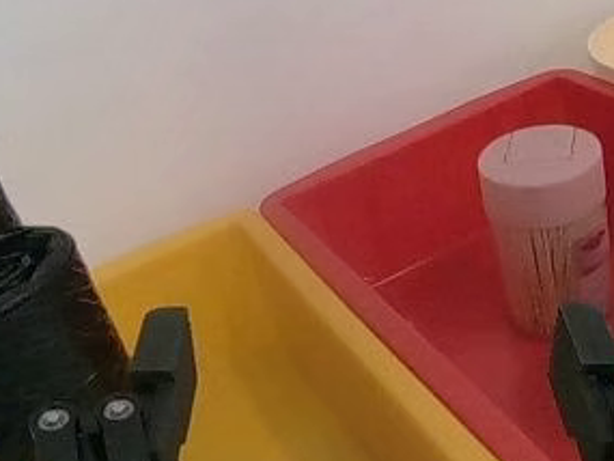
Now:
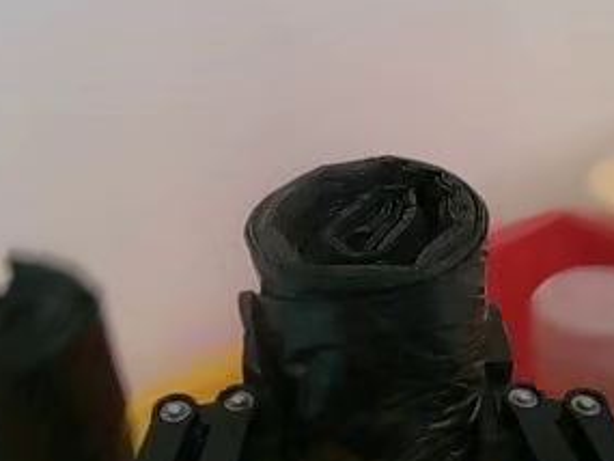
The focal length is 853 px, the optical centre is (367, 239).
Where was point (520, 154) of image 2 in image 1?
[535, 23]
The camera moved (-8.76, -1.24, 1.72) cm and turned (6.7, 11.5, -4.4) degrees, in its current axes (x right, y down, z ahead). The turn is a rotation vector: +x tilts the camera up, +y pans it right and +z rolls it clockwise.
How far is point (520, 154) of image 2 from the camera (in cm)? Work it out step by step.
In image 1: (535, 23)
Lens distortion: small
With the camera's turn undone = (535, 23) rotated by (-6.7, -11.5, 4.4) degrees = (372, 136)
Disparity in x = 372 - 520 = -148 px
Pixels from centre = 372 - 367 = 5 px
Depth = (focal length × move right - pixels from centre × move ahead) / disparity = (853 × (-8.76) - 5 × 1.72) / (-148) = (-7472.28 - 8.6) / (-148) = -7480.88 / (-148) = 50.5 cm
